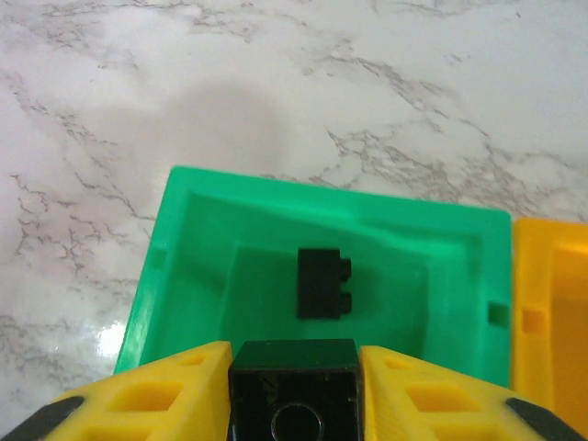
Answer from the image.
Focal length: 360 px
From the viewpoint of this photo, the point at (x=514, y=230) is 12.0 cm away.
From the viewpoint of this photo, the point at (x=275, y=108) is 22.6 cm away.
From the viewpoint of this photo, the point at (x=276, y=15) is 24.8 cm away.
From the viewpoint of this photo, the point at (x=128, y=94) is 23.6 cm away.
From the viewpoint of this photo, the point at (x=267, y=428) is 8.8 cm away.
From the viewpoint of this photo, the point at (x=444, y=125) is 21.6 cm away.
